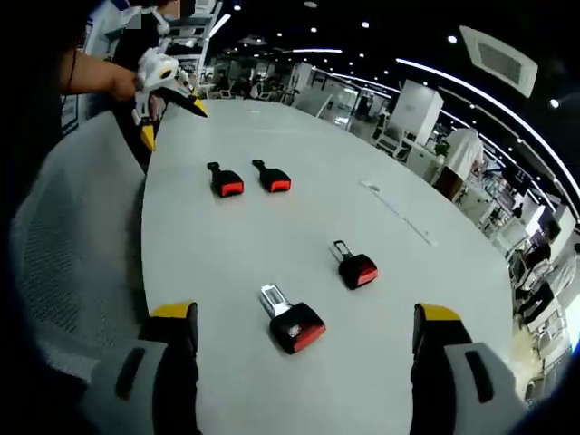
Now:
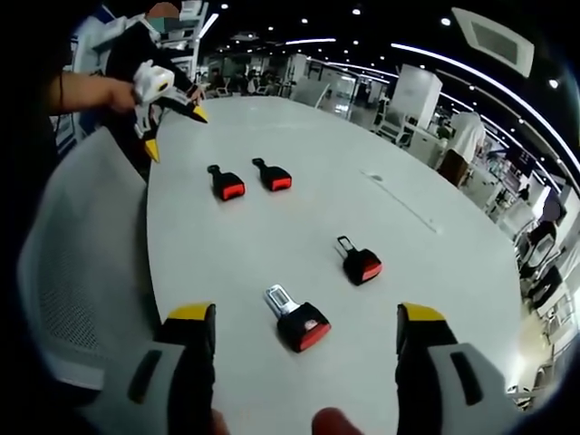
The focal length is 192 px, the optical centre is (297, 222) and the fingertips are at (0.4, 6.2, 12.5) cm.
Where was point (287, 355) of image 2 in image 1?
[280, 356]
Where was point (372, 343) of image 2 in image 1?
[366, 348]
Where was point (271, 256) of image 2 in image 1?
[266, 254]
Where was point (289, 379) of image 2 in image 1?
[281, 379]
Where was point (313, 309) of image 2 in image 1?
[308, 310]
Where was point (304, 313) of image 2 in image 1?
[299, 313]
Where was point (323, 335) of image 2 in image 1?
[317, 337]
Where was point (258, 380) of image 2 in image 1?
[247, 380]
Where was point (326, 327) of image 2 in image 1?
[321, 329]
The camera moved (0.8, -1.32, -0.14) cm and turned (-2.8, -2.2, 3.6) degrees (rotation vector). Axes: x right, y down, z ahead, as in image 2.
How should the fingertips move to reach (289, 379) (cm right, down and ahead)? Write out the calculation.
Same point in image 1: (281, 379)
Lens distortion: too large to triangulate
Depth ≈ 16.3 cm
Right of the camera ≈ -0.9 cm
Down from the camera ≈ 17.6 cm
Offset = (right, down, depth) - fingertips = (-0.9, 17.6, 16.3) - (0.4, 6.2, 12.5) = (-1.3, 11.4, 3.8) cm
Between the fingers? no
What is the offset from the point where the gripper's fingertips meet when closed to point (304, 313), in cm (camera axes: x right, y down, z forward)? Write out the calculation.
Same point in image 1: (299, 313)
Lens distortion: small
Without the rotation = (299, 313) rotated by (2.8, 2.2, -3.6) degrees = (312, 301)
Disparity in y = 301 - 313 = -12 px
Pixels from centre = 301 - 222 = 79 px
Depth = (focal length × move down - pixels from centre × move ahead) / disparity = (192 × (-1.32) - 79 × (-0.14)) / (-12) = (-253.44 - (-11.06)) / (-12) = -242.38 / (-12) = 20.2 cm
Right of the camera ≈ 0.9 cm
Down from the camera ≈ 10.3 cm
Offset = (right, down, depth) - fingertips = (0.9, 10.3, 20.2) - (0.4, 6.2, 12.5) = (0.5, 4.1, 7.7) cm
Between the fingers? no
